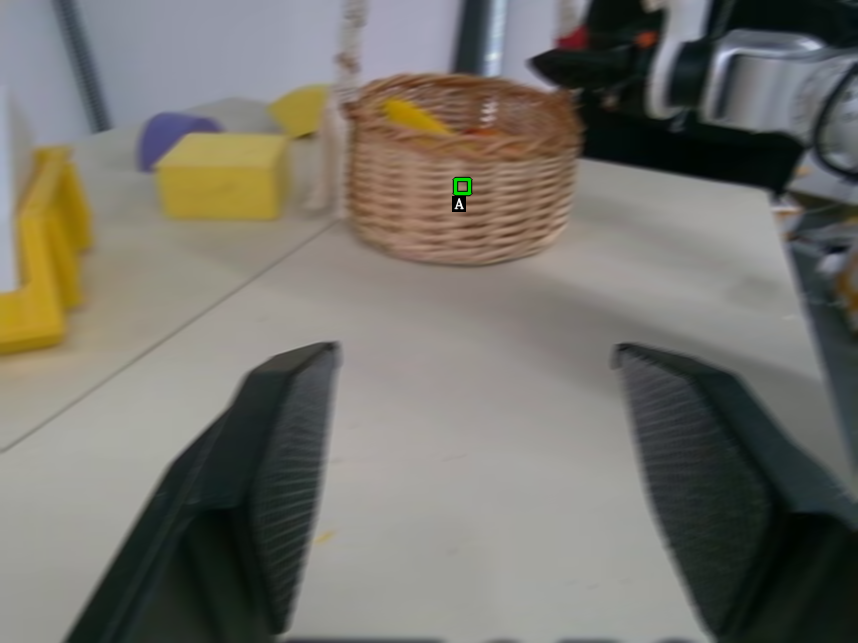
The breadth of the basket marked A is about 18.4 cm.
